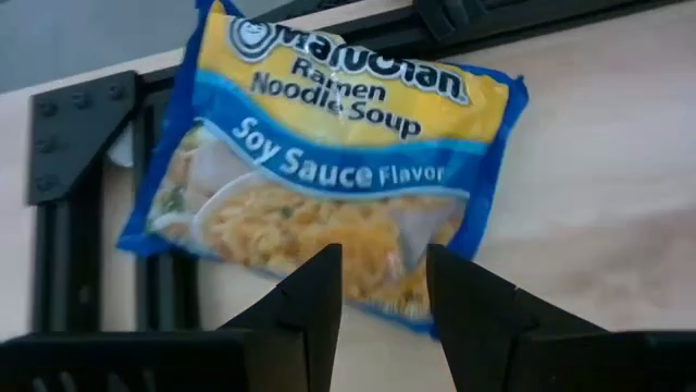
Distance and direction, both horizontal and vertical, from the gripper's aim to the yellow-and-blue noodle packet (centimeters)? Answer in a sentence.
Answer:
Lining up the fingers on the yellow-and-blue noodle packet means moving them 1.8 cm left and 2.8 cm up.
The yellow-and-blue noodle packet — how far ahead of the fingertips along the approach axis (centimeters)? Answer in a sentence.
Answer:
Along the tool axis, the yellow-and-blue noodle packet sits beyond the tool tip by 4.7 cm.
